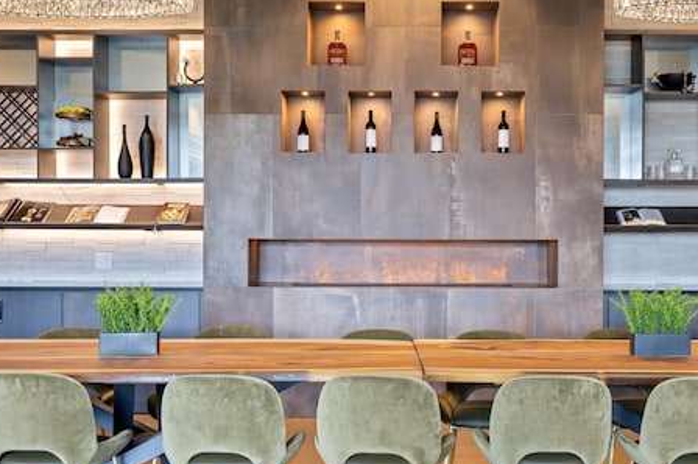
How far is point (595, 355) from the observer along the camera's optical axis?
3.82 meters

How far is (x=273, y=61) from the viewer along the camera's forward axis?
6223 millimetres

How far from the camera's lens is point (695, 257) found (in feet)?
22.1

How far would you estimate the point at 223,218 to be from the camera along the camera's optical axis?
6255 mm

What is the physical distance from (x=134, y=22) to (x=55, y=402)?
4252 mm

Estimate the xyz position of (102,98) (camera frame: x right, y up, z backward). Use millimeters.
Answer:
(-1878, 1015, -6875)

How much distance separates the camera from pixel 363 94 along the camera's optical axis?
6328mm

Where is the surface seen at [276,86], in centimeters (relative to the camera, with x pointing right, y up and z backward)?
(-50, 101, -622)

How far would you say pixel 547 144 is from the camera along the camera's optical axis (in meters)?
6.14

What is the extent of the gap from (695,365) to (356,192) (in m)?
3.12

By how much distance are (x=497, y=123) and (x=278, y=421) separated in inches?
153

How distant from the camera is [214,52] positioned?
6.23m

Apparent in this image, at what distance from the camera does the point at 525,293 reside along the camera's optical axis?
6.11 meters

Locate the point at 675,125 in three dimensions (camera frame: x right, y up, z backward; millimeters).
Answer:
(2545, 833, -6770)

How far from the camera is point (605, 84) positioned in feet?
21.1

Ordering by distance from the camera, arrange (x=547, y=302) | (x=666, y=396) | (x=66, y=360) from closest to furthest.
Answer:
1. (x=666, y=396)
2. (x=66, y=360)
3. (x=547, y=302)

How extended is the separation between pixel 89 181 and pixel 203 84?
3.67ft

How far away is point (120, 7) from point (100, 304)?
5.94ft

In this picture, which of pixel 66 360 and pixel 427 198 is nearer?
pixel 66 360

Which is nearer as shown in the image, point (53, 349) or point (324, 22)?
point (53, 349)

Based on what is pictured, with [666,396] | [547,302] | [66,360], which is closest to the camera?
[666,396]

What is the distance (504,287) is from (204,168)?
227 centimetres

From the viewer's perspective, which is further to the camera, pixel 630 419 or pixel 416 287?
pixel 416 287
